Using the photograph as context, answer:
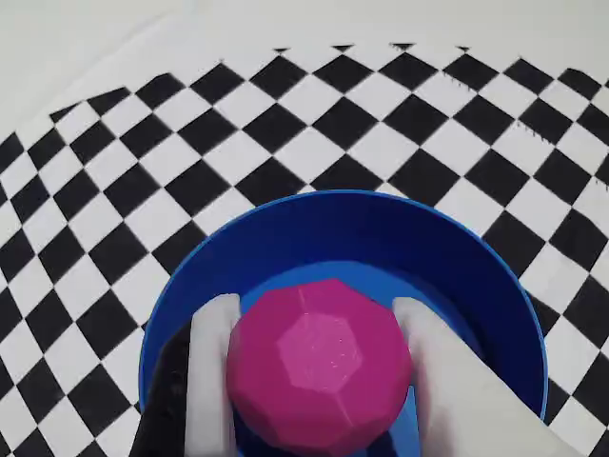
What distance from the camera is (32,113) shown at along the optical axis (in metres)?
0.221

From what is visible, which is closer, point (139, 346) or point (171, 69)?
point (139, 346)

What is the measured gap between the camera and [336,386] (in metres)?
0.081

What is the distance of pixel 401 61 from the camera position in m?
0.223

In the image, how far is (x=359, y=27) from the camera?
0.777 feet

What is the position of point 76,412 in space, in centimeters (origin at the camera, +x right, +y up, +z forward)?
(-9.2, -6.5, 14.6)

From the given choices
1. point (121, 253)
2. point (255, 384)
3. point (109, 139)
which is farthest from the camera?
point (109, 139)

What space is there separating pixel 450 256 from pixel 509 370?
3.8 cm

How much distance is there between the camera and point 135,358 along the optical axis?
0.157 meters

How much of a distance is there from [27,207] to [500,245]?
19.7cm

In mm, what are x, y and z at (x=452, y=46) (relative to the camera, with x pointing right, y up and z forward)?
(52, 84, 229)

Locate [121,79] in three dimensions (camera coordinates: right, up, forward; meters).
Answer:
(-0.109, 0.072, 0.228)

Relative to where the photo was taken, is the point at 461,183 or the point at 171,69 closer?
the point at 461,183

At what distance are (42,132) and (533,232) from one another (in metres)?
0.226

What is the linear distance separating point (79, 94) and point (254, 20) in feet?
0.321

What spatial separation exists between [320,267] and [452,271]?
4.5 centimetres

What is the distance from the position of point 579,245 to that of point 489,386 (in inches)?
4.59

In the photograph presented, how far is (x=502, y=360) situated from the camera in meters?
0.142

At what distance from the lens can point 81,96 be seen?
0.224 meters

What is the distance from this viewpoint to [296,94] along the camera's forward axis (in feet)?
0.704

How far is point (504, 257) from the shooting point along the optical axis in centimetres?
17.4

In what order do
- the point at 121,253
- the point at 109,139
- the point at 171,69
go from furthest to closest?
1. the point at 171,69
2. the point at 109,139
3. the point at 121,253

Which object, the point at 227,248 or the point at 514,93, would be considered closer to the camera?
the point at 227,248
